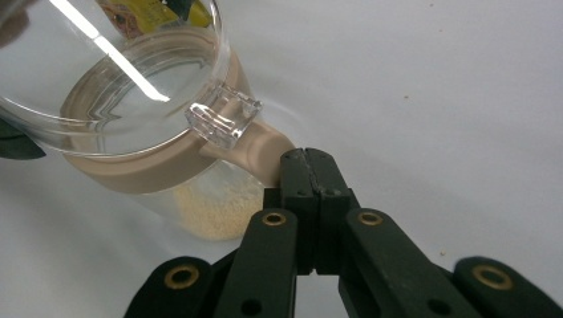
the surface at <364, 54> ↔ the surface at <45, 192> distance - 28 centimetres
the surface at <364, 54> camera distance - 23 centimetres
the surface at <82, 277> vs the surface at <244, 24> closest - The surface at <82, 277>
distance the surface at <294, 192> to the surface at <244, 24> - 25 centimetres
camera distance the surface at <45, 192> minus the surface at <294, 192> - 15 centimetres
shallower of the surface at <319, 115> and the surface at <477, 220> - The surface at <477, 220>
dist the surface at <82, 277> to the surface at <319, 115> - 19 centimetres
